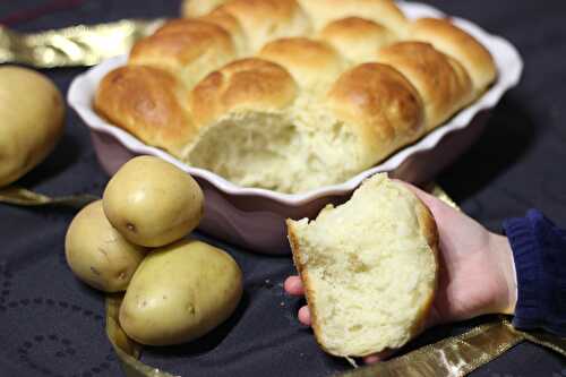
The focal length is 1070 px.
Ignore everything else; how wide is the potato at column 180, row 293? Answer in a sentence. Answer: My estimate is 58 millimetres.
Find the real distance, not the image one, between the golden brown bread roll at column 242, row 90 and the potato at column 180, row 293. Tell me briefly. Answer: roughly 171 millimetres
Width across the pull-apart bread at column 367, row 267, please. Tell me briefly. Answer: Something like 86 millimetres.
